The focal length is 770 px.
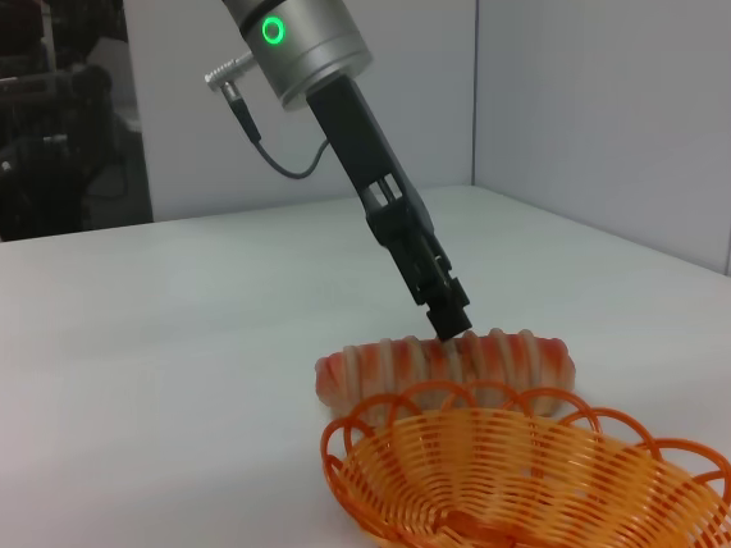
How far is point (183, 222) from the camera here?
90.6 cm

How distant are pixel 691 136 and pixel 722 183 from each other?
0.053 meters

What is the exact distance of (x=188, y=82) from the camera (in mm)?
874

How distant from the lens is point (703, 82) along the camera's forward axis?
0.665 meters

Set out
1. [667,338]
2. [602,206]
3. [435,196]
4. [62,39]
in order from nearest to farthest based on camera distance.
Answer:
[667,338] → [602,206] → [435,196] → [62,39]

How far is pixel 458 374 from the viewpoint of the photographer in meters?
0.421

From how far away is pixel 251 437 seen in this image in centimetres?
43.3

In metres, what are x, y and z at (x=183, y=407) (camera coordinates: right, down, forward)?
(-0.110, 0.081, 0.469)

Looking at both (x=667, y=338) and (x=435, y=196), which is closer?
(x=667, y=338)

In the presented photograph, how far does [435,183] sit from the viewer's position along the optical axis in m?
1.033

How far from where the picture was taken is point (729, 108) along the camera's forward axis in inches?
25.30

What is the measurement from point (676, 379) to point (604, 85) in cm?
40.0

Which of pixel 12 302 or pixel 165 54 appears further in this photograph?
pixel 165 54

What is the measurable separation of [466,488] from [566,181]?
1.843ft

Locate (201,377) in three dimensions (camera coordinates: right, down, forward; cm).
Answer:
(-10.7, 6.8, 50.9)

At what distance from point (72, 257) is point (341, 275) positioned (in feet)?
0.924

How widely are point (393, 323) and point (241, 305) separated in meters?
0.133

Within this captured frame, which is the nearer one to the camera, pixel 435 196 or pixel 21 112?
pixel 435 196

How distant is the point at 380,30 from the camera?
3.105ft

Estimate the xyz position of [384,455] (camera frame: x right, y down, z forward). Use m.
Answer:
(0.009, 0.088, 0.375)

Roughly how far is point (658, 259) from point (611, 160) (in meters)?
0.128

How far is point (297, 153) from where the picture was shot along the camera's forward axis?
944mm

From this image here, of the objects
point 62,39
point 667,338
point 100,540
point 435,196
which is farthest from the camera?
point 62,39
